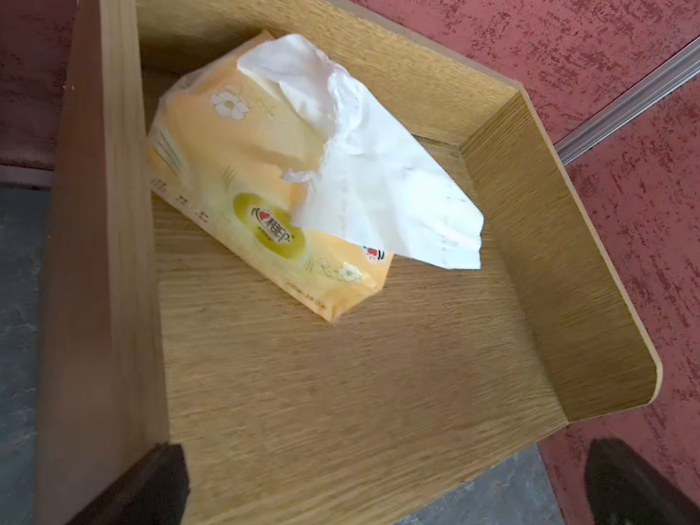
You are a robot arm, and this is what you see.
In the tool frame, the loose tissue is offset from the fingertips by 1 centimetre to the left, 1 centimetre up and 14 centimetres forward.
